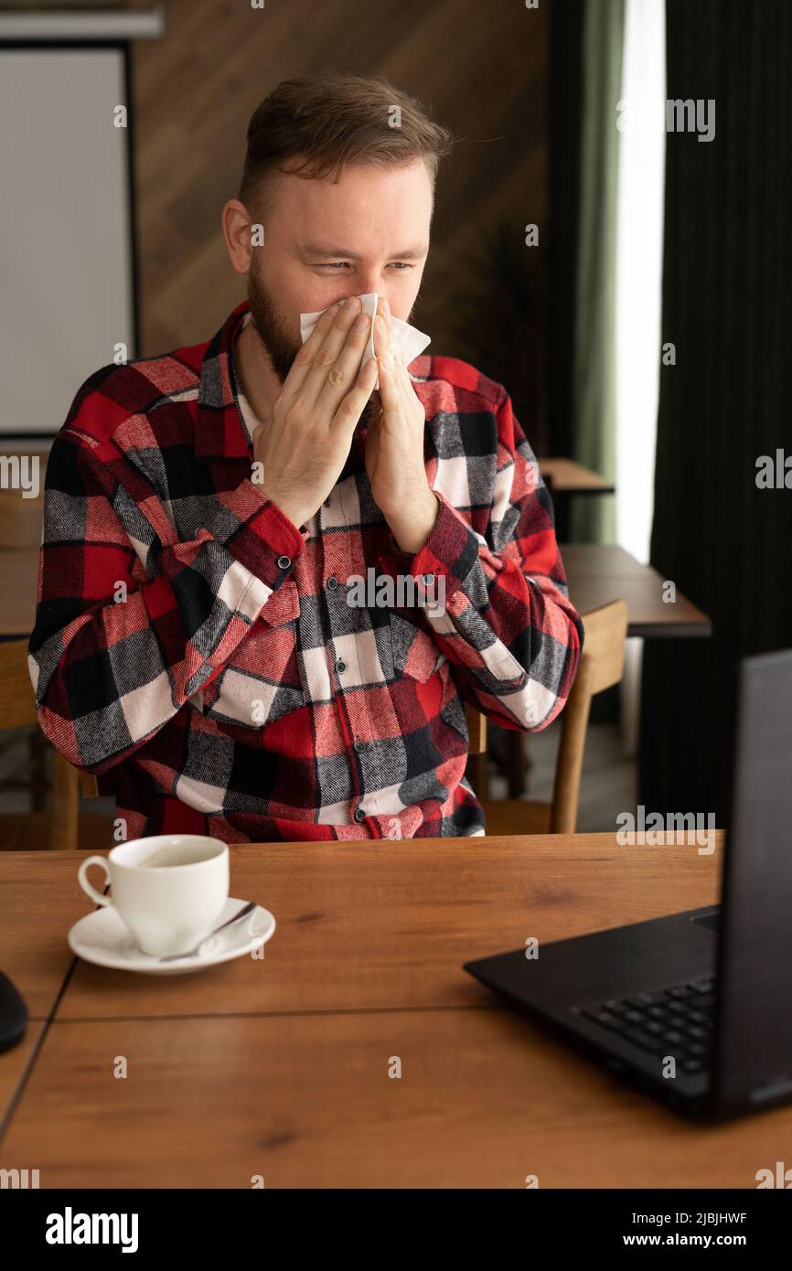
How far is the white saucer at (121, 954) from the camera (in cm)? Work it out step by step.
Edges: (68, 946), (275, 931)
Real size across the line of sight ≈ 15.0 cm
Apparent size = √((275 - 68)² + (946 - 931)²) = 208 px
Focal length ≈ 1340 px
Distance from the camera = focal length × real size / apparent size = 1340 × 15.0 / 208 = 96.6 cm
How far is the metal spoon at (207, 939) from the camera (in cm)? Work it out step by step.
Edges: (164, 961), (256, 903)
Real size across the line of sight ≈ 8.2 cm
Apparent size = √((256 - 164)² + (961 - 903)²) = 109 px
Distance from the camera = focal length × real size / apparent size = 1340 × 8.2 / 109 = 100.8 cm
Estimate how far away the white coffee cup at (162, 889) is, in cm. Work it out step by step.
Edges: (78, 883), (229, 883)
Real size across the line of sight ≈ 10.4 cm
Apparent size = 229 - 78 = 151 px
Distance from the camera = focal length × real size / apparent size = 1340 × 10.4 / 151 = 92.3 cm
